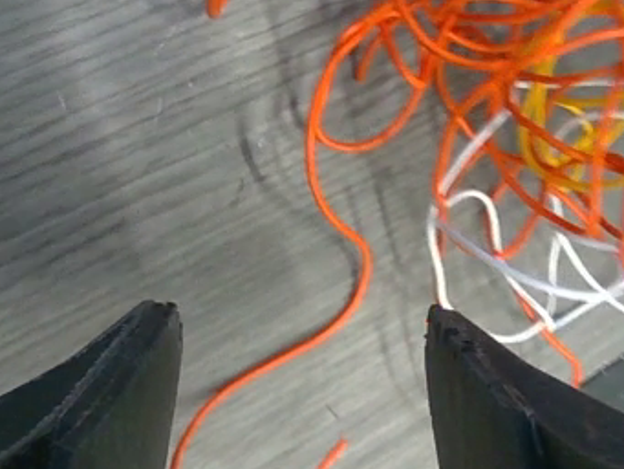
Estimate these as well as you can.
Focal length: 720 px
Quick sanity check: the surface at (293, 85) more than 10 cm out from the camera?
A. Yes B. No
A
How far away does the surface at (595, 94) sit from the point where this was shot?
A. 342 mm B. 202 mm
B
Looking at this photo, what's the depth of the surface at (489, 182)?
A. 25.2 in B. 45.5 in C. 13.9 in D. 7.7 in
D
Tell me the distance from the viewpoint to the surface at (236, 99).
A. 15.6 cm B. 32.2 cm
A
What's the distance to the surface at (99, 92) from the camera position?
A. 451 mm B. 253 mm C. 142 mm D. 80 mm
C
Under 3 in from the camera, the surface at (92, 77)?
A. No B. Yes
A
